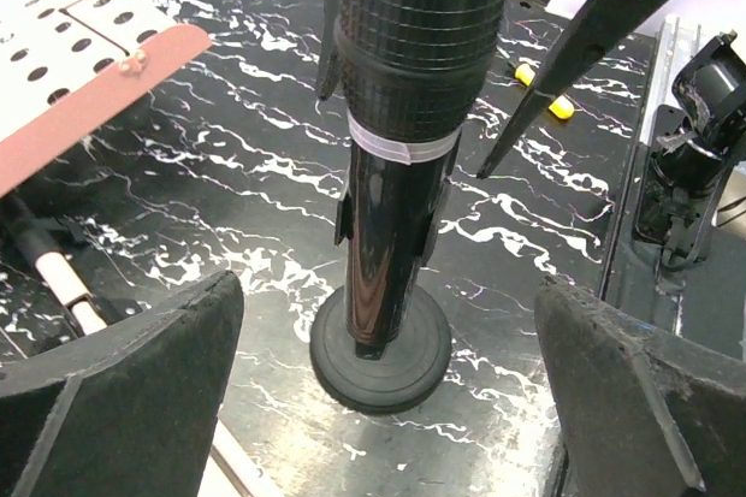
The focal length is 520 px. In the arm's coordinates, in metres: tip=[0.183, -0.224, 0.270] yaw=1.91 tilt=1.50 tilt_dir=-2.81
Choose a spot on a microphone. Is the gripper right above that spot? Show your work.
Microphone: at (416, 7)
Going straight down, the gripper lands at: (349, 460)
Offset right in the image ~ 0.001 m
Offset up in the image ~ 0.041 m
Image right, in the arm's axes = (cos(yaw), sin(yaw)) = (cos(1.91), sin(1.91)) = (-0.333, 0.943)
Image up, in the arm's axes = (-sin(yaw), cos(yaw)) = (-0.943, -0.333)
Move = offset right * image right + offset up * image up = 0.001 * (-0.333, 0.943) + 0.041 * (-0.943, -0.333) = (-0.039, -0.013) m
Target = tip + move = (0.183, -0.224) + (-0.039, -0.013) = (0.144, -0.237) m
Length of the move = sqrt((-0.039)**2 + (-0.013)**2) = 0.041 m
Lined up (within 0.02 m)? 0.041 >= 0.02, so no
